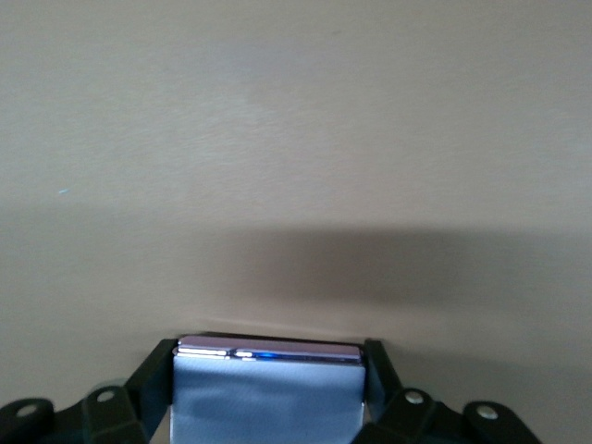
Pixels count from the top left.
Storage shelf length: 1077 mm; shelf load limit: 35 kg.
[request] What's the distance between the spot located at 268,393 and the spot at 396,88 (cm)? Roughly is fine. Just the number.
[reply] 13
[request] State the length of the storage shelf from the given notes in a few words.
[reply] 1077 mm
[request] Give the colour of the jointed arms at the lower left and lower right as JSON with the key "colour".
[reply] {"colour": "black"}
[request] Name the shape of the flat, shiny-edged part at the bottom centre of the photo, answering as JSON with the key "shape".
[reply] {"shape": "rectangular"}
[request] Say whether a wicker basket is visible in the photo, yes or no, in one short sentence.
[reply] No, there is no wicker basket in the photo.
